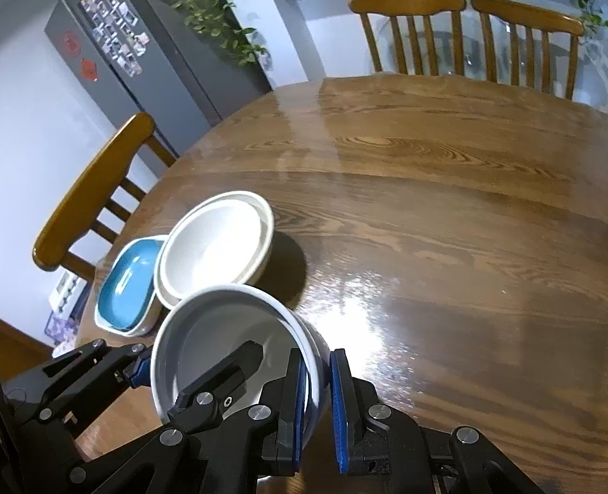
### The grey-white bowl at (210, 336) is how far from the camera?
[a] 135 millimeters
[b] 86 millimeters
a

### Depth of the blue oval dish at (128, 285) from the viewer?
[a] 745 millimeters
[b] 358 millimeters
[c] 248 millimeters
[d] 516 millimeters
b

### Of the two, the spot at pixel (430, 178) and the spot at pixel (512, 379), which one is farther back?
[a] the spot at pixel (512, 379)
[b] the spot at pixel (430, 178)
b

